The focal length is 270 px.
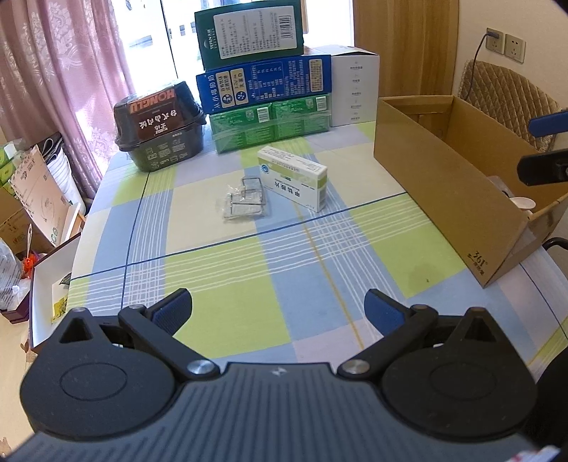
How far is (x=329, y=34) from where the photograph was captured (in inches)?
28.35

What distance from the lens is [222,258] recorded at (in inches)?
14.45

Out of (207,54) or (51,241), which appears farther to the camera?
(51,241)

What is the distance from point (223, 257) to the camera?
0.368 meters

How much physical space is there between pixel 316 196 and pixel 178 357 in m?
0.347

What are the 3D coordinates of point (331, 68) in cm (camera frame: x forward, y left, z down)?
(48.5, -11.1, -33.5)

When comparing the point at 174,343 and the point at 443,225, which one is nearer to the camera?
the point at 174,343

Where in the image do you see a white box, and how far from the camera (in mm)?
(355, 85), 541 mm

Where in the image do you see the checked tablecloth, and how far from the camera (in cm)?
[227, 284], 33.5 cm

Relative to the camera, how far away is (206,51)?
1.331ft

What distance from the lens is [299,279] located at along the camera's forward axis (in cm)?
33.2

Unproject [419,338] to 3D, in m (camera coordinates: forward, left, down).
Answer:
(0.072, -0.046, 0.037)

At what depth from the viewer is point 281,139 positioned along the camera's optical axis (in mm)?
582

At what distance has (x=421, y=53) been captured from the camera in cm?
68.7

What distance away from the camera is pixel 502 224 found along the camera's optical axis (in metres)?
0.224

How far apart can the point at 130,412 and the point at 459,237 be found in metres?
0.394

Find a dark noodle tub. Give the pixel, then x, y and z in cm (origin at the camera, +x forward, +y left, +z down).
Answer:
[160, 126], at (47.7, 24.3, -20.3)

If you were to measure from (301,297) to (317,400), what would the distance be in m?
0.268

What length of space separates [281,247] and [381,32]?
741mm

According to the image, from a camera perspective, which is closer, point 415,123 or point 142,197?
point 415,123
